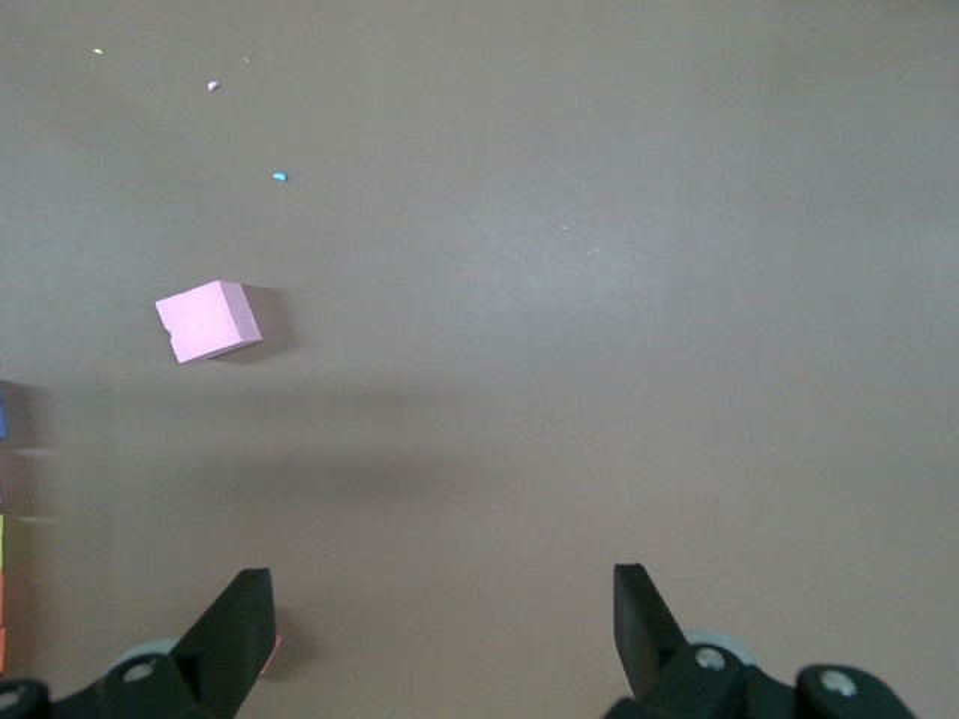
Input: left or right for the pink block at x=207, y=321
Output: left
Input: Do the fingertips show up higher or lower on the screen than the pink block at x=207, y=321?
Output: lower
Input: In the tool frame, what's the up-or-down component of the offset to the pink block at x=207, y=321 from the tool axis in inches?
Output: 2.1 up
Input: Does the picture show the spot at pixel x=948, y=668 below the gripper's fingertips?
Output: yes
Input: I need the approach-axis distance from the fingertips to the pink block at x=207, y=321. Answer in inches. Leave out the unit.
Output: 14.7
